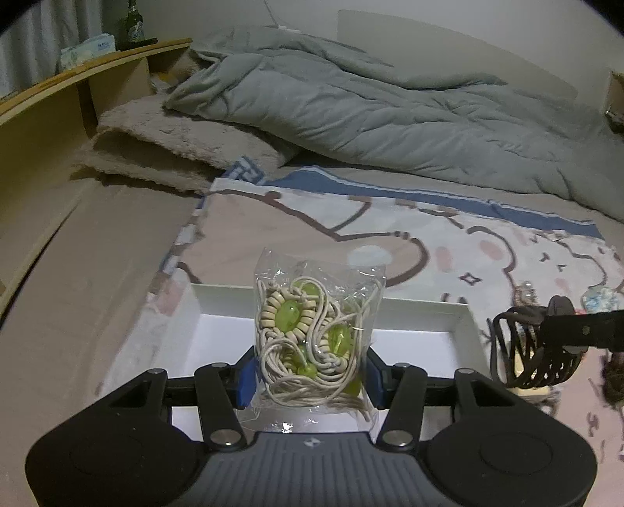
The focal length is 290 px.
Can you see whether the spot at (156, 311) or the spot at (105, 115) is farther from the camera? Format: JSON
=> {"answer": "spot at (105, 115)"}
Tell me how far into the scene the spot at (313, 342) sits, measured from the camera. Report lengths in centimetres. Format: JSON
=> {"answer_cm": 13.8}
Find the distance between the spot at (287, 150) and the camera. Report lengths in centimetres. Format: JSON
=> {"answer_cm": 60.0}
